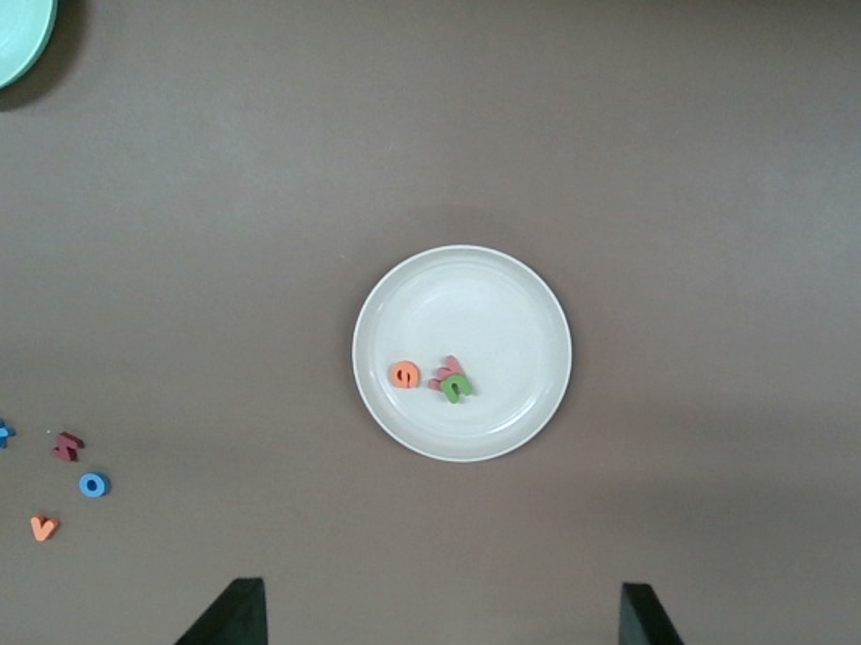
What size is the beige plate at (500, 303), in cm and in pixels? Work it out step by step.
Physical size ≈ 19.9 cm
Edges: (352, 353), (572, 353)
Size in the image = 572 - 352 = 220 px
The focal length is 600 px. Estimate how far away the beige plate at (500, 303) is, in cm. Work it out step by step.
Depth = focal length * physical size / size in the image = 600 * 19.9 / 220 = 54.3 cm
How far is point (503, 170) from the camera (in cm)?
53.9
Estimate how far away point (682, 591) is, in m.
0.615
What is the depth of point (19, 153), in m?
0.538
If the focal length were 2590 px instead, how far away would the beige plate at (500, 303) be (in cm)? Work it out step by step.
Depth = focal length * physical size / size in the image = 2590 * 19.9 / 220 = 234.3 cm
